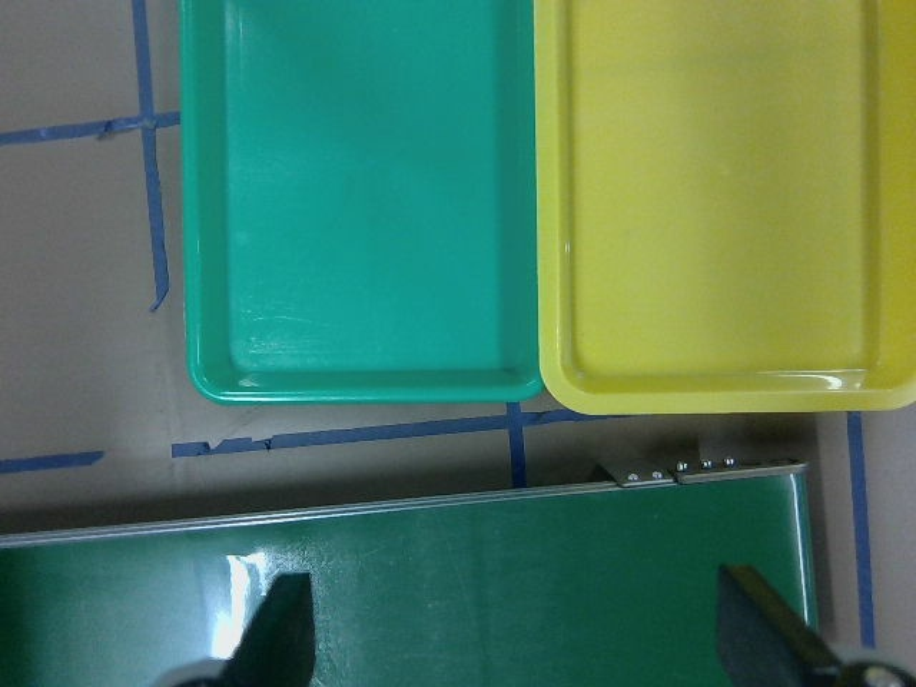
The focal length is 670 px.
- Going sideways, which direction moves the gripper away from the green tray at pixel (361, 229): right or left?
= right
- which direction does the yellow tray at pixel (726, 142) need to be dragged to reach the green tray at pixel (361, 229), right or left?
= left
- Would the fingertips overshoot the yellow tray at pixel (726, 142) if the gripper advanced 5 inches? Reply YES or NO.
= NO
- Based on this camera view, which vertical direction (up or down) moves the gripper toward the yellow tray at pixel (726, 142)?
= up
